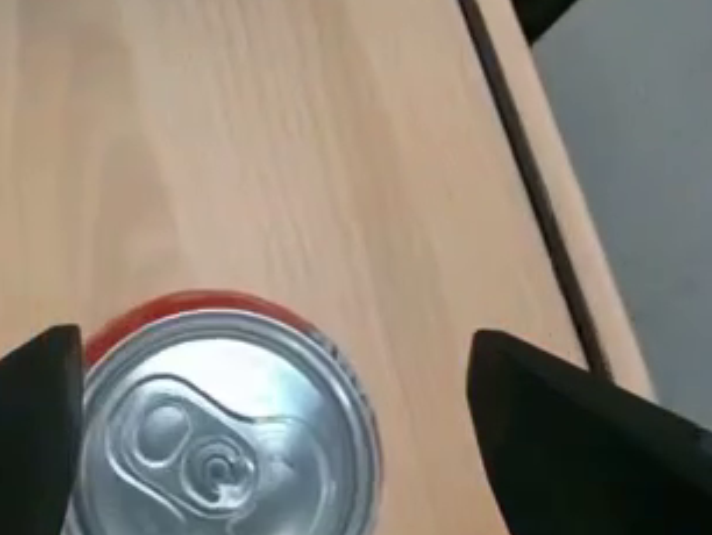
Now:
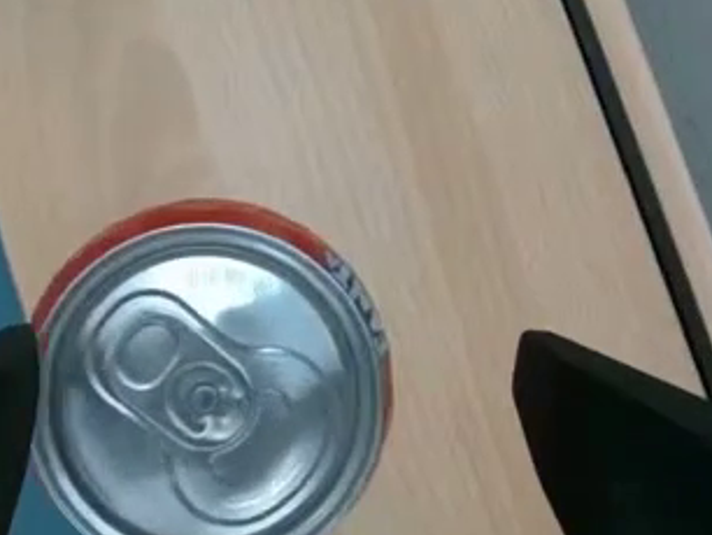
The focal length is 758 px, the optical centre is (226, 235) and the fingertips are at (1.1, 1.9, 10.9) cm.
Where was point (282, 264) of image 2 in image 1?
[276, 341]
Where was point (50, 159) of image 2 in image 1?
[31, 251]
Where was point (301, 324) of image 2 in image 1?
[299, 394]
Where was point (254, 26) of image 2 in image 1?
[229, 133]
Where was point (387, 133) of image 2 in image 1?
[345, 234]
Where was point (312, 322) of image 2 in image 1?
[309, 391]
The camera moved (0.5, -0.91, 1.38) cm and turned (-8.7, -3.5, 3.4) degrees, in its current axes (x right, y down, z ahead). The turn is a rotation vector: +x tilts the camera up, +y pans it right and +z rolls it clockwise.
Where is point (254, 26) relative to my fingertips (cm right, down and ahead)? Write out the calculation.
Same point in image 1: (229, 133)
Lens distortion: small
With the camera's turn undone = (229, 133) rotated by (8.7, 3.5, -3.4) degrees = (267, 11)
Shift in y = 11 - 26 = -15 px
Pixels from centre = 11 - 235 = -224 px
Depth = (focal length * move down - pixels from centre * move ahead) / shift = (758 * (-0.91) - (-224) * 1.38) / (-15) = (-689.78 - (-309.12)) / (-15) = -380.66 / (-15) = 25.4 cm
Right of the camera = (x - centre x) * depth / focal length = (254 - 226) * 25.4 / 758 = 0.9 cm
Down from the camera = (y - centre y) * depth / focal length = (26 - 235) * 25.4 / 758 = -7.0 cm
Offset = (right, down, depth) - fingertips = (0.9, -7.0, 25.4) - (1.1, 1.9, 10.9) = (-0.2, -8.9, 14.5) cm
Between the fingers? no
